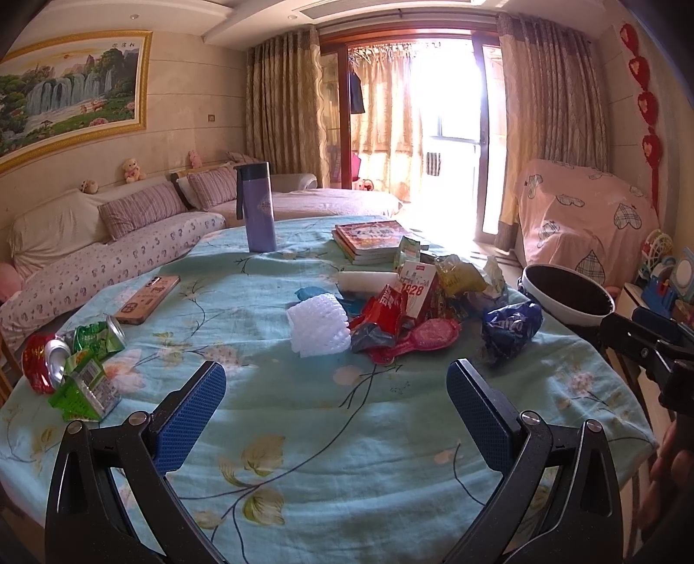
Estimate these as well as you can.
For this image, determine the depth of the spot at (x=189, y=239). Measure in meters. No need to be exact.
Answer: 1.5 meters
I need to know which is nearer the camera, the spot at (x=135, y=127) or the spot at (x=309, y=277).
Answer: the spot at (x=309, y=277)
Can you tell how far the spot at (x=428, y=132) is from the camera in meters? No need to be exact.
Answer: 3.1 meters
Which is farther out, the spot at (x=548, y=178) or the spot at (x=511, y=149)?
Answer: the spot at (x=511, y=149)
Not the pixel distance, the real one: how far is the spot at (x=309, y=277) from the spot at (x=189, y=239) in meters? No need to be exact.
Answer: 1.4 meters
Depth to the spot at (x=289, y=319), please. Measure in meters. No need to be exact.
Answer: 0.3 meters
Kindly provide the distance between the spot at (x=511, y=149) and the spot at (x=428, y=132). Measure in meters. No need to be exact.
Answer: 1.9 meters
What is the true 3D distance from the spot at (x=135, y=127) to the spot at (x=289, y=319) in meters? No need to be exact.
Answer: 2.5 meters
